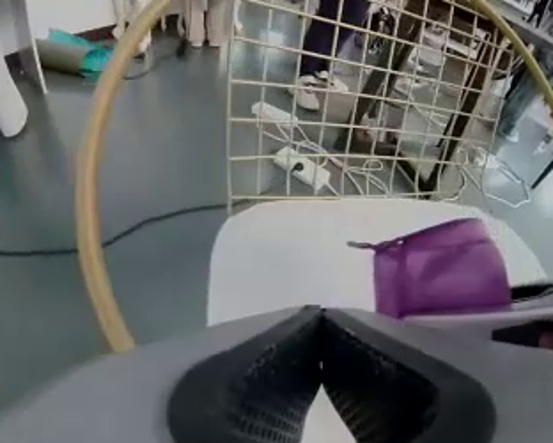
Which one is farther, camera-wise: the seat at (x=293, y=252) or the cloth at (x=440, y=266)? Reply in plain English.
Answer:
The seat sits farther back.
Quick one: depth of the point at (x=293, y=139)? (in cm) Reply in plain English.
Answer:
112.0 centimeters.
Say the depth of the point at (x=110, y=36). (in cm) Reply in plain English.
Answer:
The depth is 156.9 centimeters.
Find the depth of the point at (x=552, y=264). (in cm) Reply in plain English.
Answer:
It's about 87.2 centimeters away.
